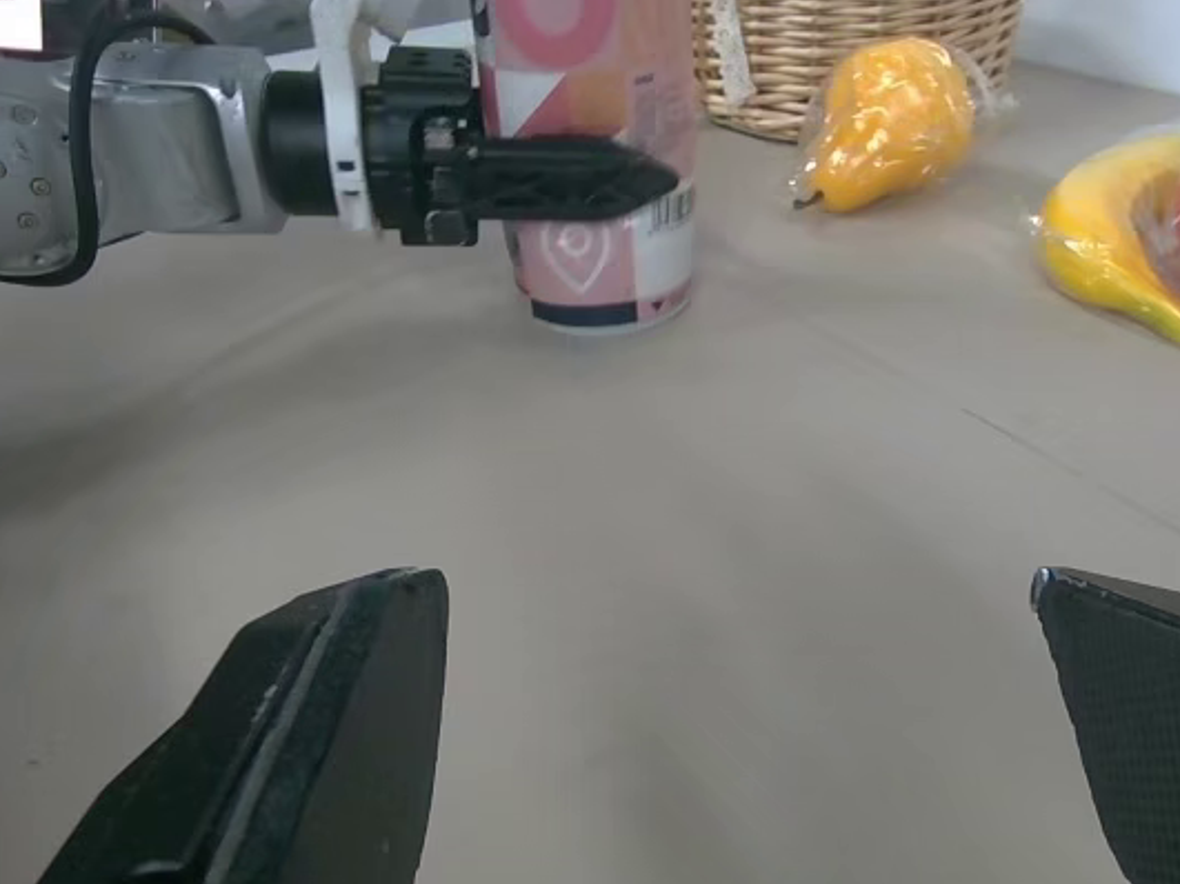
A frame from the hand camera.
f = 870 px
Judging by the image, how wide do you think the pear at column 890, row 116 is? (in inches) The pear at column 890, row 116: about 2.7 in.
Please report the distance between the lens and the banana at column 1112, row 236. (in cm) Depth: 32.9 cm.
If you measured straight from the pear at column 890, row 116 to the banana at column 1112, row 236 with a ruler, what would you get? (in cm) Close to 10.7 cm.
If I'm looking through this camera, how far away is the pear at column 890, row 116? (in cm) 37.2 cm or so.
